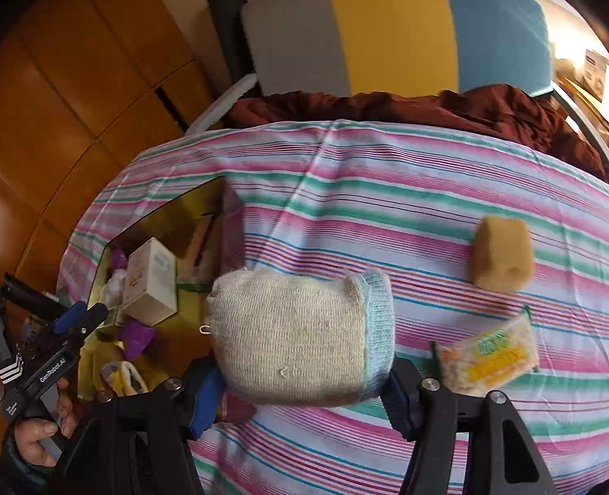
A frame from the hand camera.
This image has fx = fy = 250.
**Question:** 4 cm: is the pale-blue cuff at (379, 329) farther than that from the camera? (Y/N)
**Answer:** Y

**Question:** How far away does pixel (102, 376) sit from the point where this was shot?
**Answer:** 18.2 cm

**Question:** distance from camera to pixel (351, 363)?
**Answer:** 7.7 cm

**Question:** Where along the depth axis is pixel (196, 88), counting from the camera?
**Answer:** 108.3 cm

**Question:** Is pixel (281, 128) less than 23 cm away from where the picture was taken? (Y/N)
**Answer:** N

